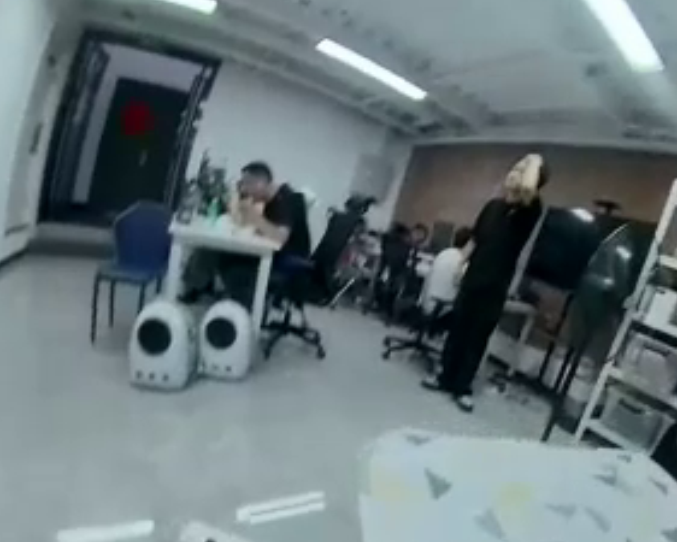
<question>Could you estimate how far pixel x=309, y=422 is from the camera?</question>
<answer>I'd estimate 182.1 centimeters.</answer>
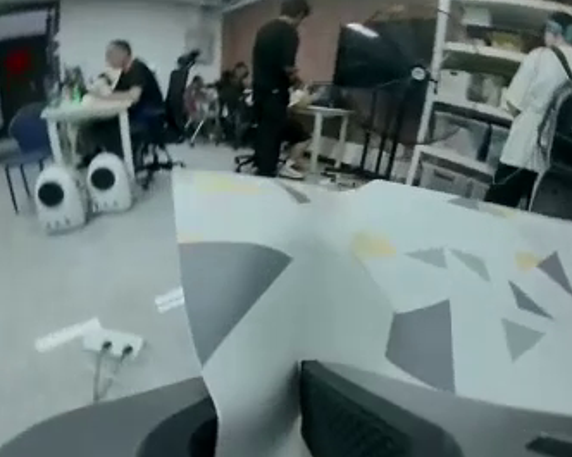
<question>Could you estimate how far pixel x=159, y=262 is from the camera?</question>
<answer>I'd estimate 125.2 centimeters.</answer>
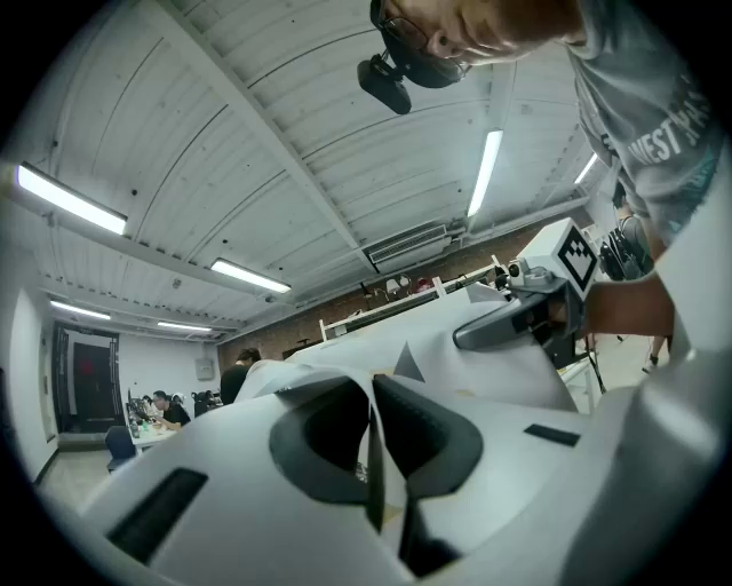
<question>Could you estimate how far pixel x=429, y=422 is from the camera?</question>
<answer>I'd estimate 7.3 centimeters.</answer>
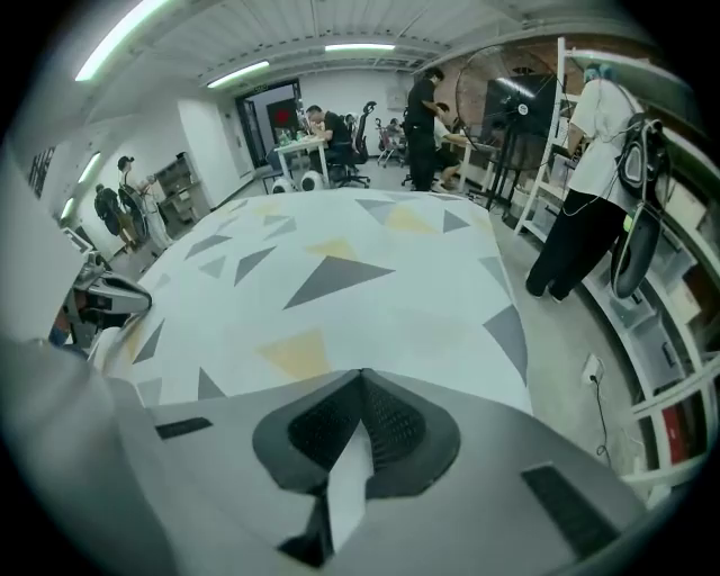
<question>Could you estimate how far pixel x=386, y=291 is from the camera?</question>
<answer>I'd estimate 14.2 centimeters.</answer>
